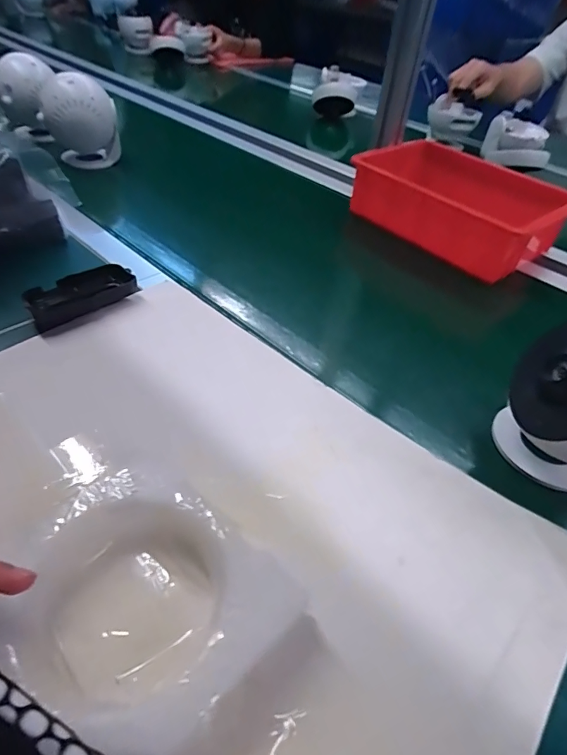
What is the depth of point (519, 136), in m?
0.848
